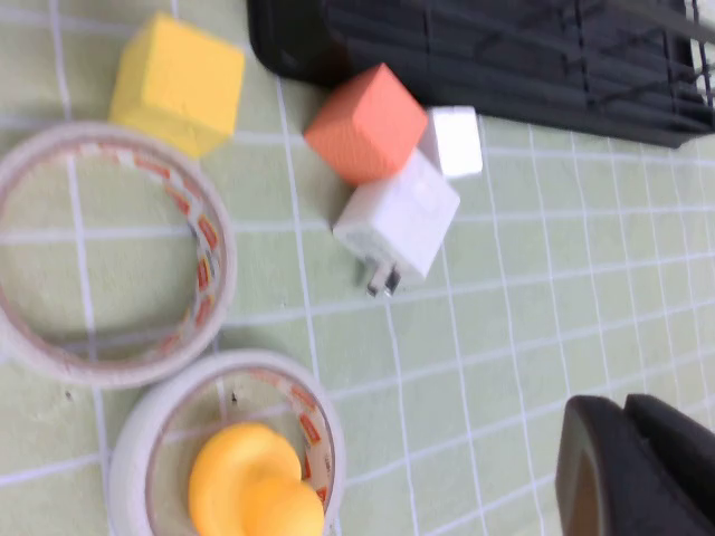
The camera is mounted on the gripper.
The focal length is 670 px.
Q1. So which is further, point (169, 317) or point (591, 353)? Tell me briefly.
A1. Between point (169, 317) and point (591, 353), the more distant from the lens is point (591, 353).

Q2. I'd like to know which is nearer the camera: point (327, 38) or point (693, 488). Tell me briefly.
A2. Between point (327, 38) and point (693, 488), the lens is nearest to point (693, 488).

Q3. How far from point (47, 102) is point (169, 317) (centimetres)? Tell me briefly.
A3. As the crow flies, point (169, 317) to point (47, 102) is 8.9 cm.

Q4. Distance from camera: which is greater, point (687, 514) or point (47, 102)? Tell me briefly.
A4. Of point (687, 514) and point (47, 102), the camera is farther from point (47, 102).

